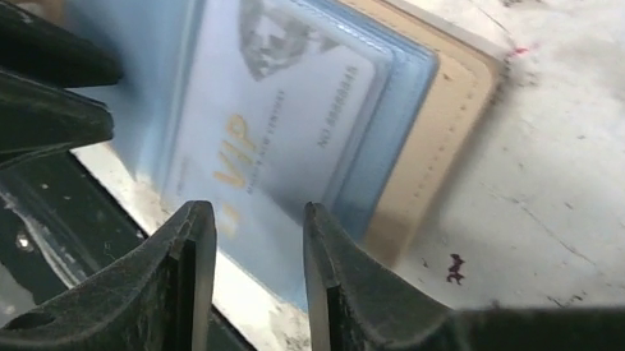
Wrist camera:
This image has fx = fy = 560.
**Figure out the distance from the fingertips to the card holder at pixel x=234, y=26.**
About 53 mm from the card holder at pixel x=234, y=26.

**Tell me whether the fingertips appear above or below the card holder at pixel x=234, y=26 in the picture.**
In the picture, the fingertips are below the card holder at pixel x=234, y=26.

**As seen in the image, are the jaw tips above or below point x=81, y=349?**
In the image, the jaw tips are above point x=81, y=349.

